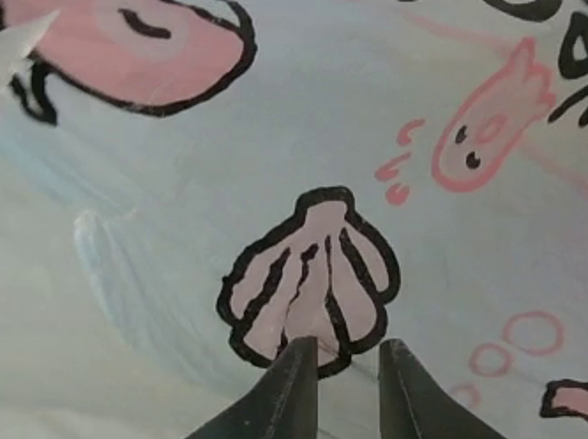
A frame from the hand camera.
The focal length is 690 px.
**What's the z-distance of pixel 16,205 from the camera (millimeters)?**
About 191 millimeters

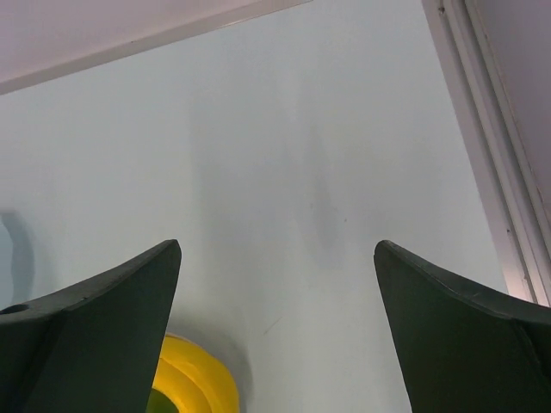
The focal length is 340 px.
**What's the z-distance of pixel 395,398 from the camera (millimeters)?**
About 345 millimeters

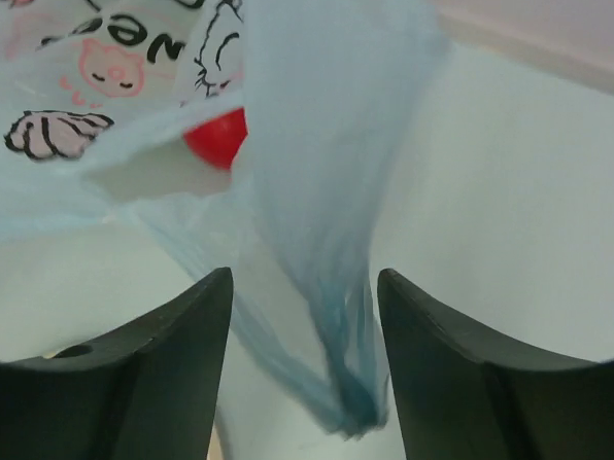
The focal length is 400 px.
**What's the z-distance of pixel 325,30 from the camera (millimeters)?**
About 414 millimeters

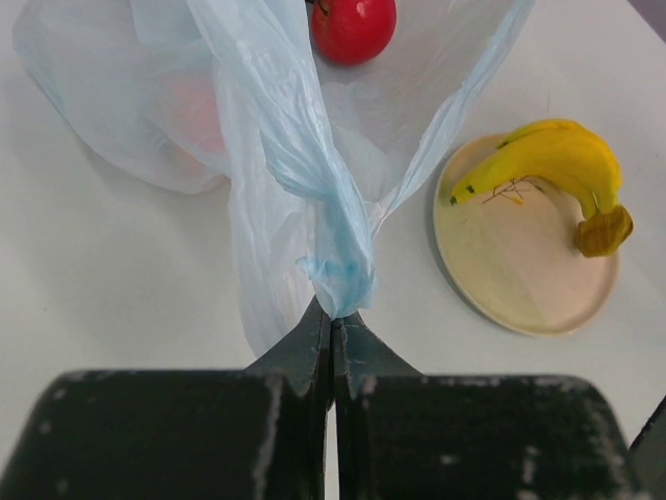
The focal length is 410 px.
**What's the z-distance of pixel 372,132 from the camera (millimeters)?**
About 392 millimeters

